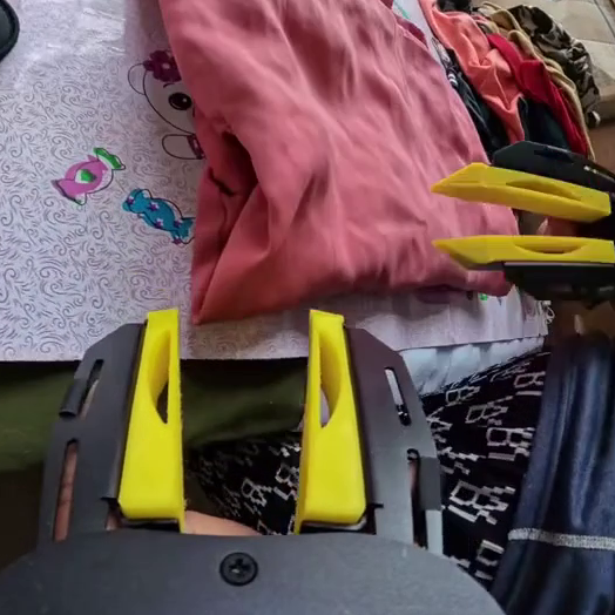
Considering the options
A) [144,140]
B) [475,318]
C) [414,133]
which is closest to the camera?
[144,140]

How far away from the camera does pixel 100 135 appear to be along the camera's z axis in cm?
17.4

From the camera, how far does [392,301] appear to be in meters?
0.374

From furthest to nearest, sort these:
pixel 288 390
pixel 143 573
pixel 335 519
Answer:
pixel 288 390
pixel 335 519
pixel 143 573

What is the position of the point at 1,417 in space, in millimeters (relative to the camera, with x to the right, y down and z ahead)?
(-167, 62, 123)

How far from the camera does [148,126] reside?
0.648 feet

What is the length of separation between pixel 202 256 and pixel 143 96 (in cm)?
13.3

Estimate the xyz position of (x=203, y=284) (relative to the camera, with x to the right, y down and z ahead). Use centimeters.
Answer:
(-6.9, -1.6, 21.2)

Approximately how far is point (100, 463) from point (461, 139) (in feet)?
2.008

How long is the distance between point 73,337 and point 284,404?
0.172m

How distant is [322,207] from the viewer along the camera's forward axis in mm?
235

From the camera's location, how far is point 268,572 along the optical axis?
0.147 ft

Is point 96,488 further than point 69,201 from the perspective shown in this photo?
No

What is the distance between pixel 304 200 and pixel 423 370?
0.305m

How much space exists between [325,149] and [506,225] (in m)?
0.441

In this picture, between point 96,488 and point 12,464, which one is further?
point 12,464

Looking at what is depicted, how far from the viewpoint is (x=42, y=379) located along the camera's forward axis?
0.465 feet

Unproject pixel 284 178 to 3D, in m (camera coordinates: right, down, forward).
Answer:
(-0.012, -0.080, 0.197)

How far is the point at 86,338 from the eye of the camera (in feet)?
0.532

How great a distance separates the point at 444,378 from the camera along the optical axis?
48.6 cm

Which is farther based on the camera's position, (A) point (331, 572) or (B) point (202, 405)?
(B) point (202, 405)

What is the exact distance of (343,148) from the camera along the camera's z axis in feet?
0.902

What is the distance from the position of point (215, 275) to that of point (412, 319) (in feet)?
0.921
